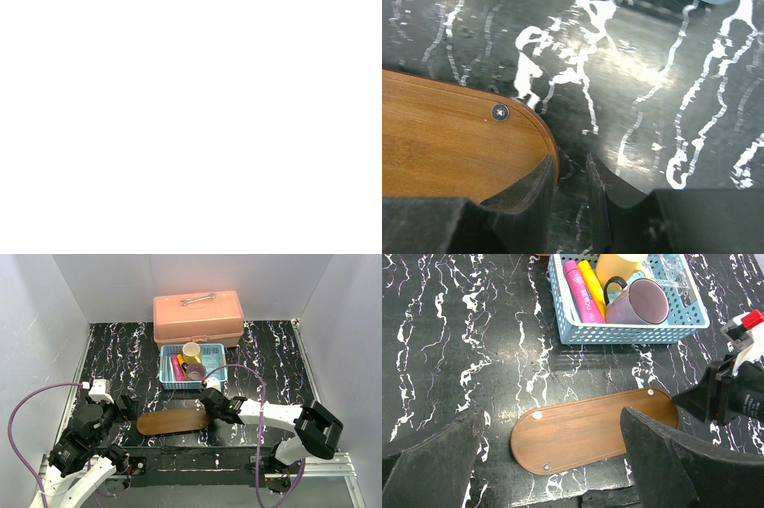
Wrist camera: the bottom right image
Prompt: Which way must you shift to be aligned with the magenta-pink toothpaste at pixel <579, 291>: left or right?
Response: right

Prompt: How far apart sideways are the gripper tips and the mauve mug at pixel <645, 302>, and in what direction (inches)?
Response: right: 6.4 inches

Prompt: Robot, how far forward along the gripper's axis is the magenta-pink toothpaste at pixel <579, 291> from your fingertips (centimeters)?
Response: 35.3 centimeters

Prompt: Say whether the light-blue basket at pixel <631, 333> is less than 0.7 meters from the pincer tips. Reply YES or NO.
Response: YES

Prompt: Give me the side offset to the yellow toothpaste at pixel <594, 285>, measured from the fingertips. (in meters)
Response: right: 0.083 meters

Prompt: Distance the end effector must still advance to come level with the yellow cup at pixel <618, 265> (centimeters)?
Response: 35.9 centimeters

